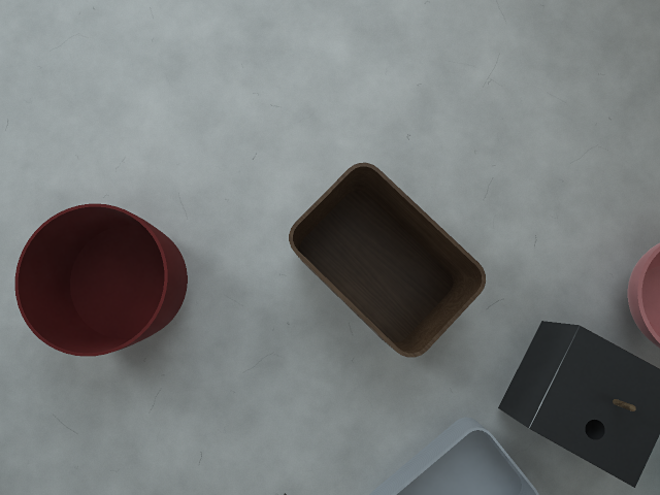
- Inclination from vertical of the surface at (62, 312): 6°
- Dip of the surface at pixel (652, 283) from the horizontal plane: 0°
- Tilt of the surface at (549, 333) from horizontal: 90°
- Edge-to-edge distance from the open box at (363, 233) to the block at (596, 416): 86 millimeters
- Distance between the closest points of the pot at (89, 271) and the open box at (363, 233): 101 millimeters
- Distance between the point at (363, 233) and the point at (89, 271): 263 millimeters
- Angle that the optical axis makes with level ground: 84°
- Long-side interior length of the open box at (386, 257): 135 millimeters
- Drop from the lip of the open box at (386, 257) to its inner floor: 85 millimeters
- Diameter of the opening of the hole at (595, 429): 16 millimeters
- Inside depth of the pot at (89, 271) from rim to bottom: 66 millimeters
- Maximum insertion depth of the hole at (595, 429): 19 millimeters
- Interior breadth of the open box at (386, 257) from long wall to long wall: 88 millimeters
